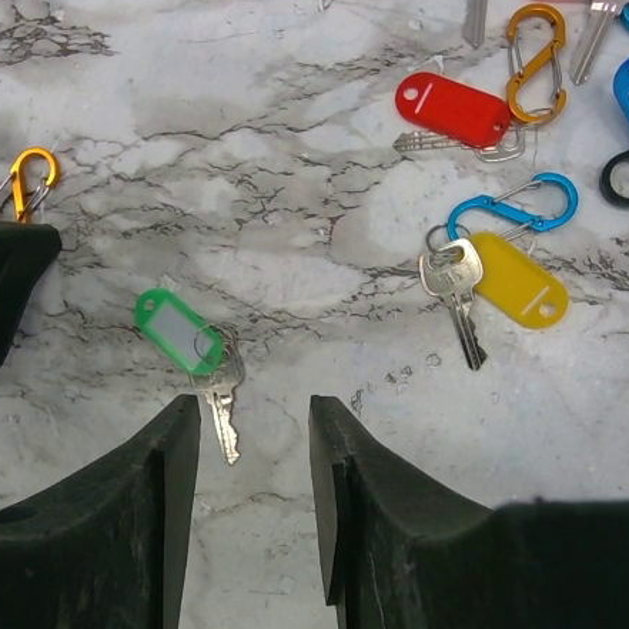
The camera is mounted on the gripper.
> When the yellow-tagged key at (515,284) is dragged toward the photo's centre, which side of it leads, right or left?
left
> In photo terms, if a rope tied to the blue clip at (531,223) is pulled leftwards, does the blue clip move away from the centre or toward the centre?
toward the centre
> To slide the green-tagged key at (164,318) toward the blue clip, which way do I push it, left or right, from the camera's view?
right
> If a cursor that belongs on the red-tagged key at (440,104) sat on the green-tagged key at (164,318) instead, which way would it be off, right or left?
left
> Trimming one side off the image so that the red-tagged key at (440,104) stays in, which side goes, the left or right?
left
